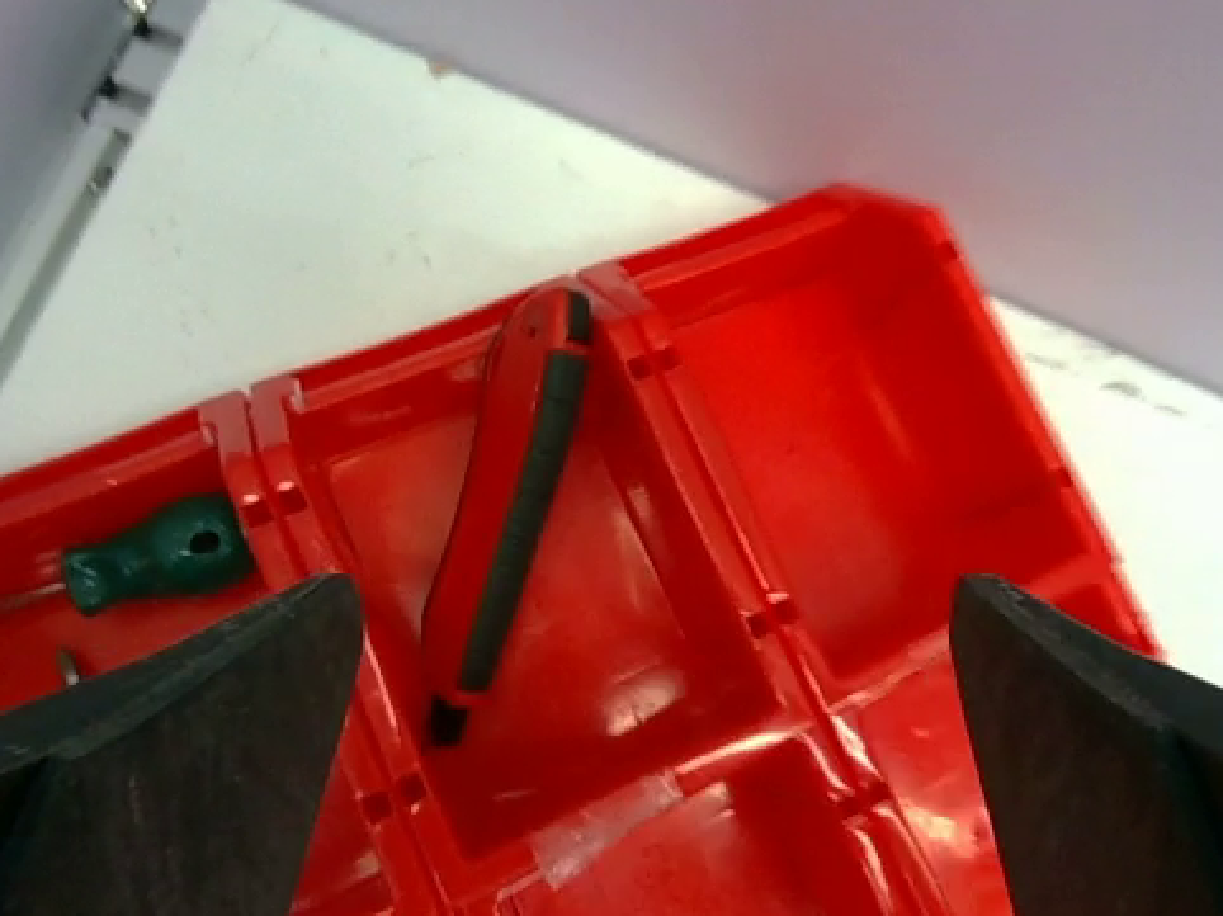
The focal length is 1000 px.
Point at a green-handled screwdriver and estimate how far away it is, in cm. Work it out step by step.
Location: (158, 554)
Endpoints: (139, 523), (167, 596)
Span in the image = √((167 − 139)² + (596 − 523)²) = 78 px
Real span ≈ 2.5 cm
Depth = focal length × real span ÷ span in the image = 1000 × 2.5 ÷ 78 = 32.1 cm
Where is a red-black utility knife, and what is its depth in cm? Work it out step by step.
Location: (508, 511)
Endpoints: (445, 744), (558, 286)
Span in the image = √((558 − 445)² + (744 − 286)²) = 472 px
Real span ≈ 15.7 cm
Depth = focal length × real span ÷ span in the image = 1000 × 15.7 ÷ 472 = 33.3 cm
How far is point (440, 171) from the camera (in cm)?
38.4
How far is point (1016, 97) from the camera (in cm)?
31.9
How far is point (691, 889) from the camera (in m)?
0.349
